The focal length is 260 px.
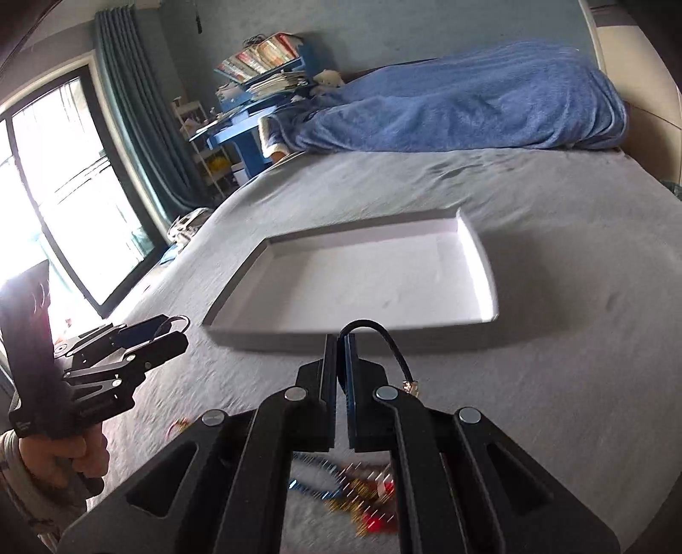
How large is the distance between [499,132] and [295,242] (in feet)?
2.254

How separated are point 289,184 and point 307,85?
0.990m

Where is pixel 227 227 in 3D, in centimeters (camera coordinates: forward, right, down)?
(59.2, -26.9, -12.8)

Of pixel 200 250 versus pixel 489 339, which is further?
pixel 200 250

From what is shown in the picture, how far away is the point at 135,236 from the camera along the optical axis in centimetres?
164.7

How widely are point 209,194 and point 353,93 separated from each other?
1.492 m

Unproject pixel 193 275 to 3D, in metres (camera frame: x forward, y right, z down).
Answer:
(0.454, -0.280, -0.008)

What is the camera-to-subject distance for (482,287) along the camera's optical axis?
0.219 metres

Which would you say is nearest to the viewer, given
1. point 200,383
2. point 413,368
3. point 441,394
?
point 441,394

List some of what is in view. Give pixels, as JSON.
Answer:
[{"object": "window", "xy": [63, 191]}, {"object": "black cord bracelet", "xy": [385, 337]}]

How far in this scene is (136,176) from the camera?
144.7cm

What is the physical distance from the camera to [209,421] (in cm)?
6.1

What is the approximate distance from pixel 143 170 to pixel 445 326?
2.080 m

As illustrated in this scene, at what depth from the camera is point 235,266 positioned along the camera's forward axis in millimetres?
433

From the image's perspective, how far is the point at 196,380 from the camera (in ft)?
0.828

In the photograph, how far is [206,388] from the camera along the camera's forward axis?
0.240m

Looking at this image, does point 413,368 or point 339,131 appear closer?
point 413,368

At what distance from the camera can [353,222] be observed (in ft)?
1.146
